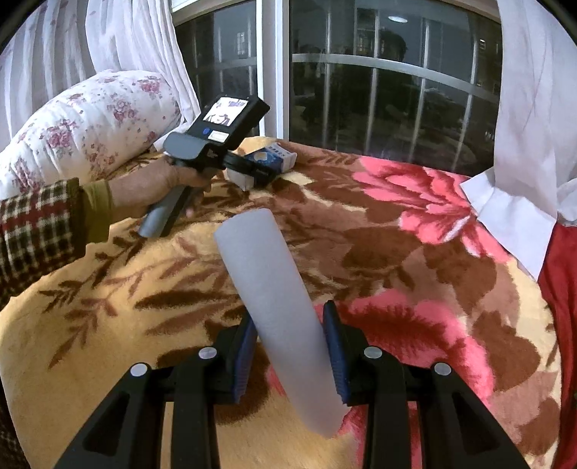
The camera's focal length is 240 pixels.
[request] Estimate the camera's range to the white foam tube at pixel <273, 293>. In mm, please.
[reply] 100 mm
